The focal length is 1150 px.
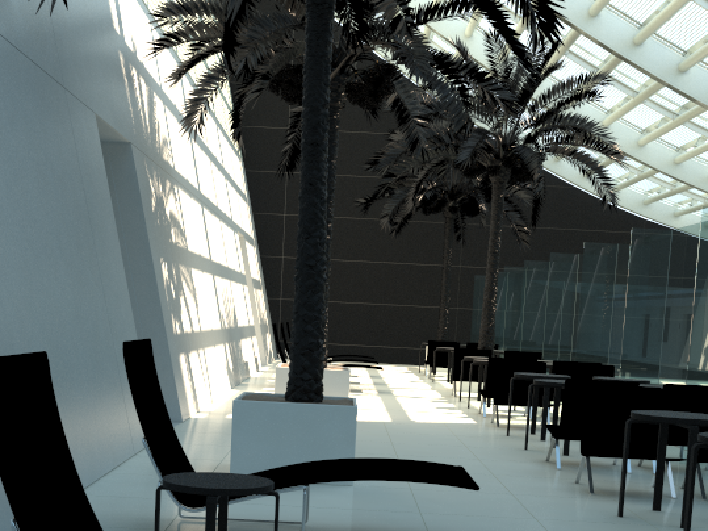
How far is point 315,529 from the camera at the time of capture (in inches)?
281

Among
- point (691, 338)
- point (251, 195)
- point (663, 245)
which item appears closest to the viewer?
point (691, 338)

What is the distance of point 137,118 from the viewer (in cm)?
1447

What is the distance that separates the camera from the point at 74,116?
10.6 m

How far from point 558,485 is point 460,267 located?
24.8 metres

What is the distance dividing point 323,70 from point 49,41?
7.82ft

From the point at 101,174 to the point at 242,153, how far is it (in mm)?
23255

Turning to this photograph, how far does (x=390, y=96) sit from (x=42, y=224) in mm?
9127

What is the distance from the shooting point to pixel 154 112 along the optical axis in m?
16.2

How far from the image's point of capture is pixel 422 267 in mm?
34410

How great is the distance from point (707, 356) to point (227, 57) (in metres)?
5.69

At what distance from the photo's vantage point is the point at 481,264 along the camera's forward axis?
34.4 metres

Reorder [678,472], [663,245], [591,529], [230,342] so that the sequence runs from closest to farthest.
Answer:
[591,529] → [678,472] → [663,245] → [230,342]

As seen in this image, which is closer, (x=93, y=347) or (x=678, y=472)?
(x=93, y=347)

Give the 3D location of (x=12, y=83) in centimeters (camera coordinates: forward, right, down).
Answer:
(854, -246, -129)

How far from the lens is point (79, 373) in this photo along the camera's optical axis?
8.76m

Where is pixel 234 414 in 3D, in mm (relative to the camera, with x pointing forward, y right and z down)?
(9084, -956, 1185)

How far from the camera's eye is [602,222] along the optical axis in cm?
3453

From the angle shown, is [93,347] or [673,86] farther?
[673,86]

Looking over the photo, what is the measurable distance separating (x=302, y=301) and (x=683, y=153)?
64.4ft

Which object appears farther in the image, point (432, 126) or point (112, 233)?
point (432, 126)

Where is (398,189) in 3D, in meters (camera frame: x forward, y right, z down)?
(34.50, 1.30, -2.15)

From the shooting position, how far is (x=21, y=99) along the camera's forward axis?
871cm
